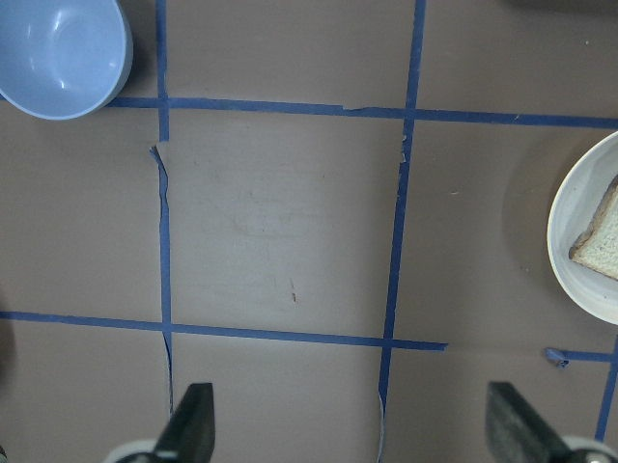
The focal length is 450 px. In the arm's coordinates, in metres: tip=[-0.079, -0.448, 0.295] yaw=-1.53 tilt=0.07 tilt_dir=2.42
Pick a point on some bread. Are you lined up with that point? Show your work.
Bread: pixel (595, 248)
Where the gripper would land: (340, 240)
Error right in the picture ~ 0.243 m
Error up in the picture ~ -0.007 m
Picture right, in the arm's axes = (cos(yaw), sin(yaw)) = (cos(-1.53), sin(-1.53)) = (0.041, -0.999)
Picture up, in the arm's axes = (-sin(yaw), cos(yaw)) = (0.999, 0.041)
Move = error right * picture right + error up * picture up = 0.243 * (0.041, -0.999) + (-0.007) * (0.999, 0.041) = (0.003, -0.243) m
Goal = tip + move = (-0.079, -0.448) + (0.003, -0.243) = (-0.076, -0.691) m
Distance to move = sqrt(0.003**2 + (-0.243)**2) = 0.243 m
Lined up (within 0.02 m)? 0.243 >= 0.02, so no
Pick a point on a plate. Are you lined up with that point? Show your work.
Plate: pixel (593, 289)
Where the gripper would land: (340, 240)
Error right in the picture ~ 0.251 m
Error up in the picture ~ -0.051 m
Picture right, in the arm's axes = (cos(yaw), sin(yaw)) = (cos(-1.53), sin(-1.53)) = (0.041, -0.999)
Picture up, in the arm's axes = (-sin(yaw), cos(yaw)) = (0.999, 0.041)
Move = error right * picture right + error up * picture up = 0.251 * (0.041, -0.999) + (-0.051) * (0.999, 0.041) = (-0.041, -0.253) m
Goal = tip + move = (-0.079, -0.448) + (-0.041, -0.253) = (-0.120, -0.701) m
Distance to move = sqrt((-0.041)**2 + (-0.253)**2) = 0.256 m
Lined up (within 0.02 m)? 0.256 >= 0.02, so no
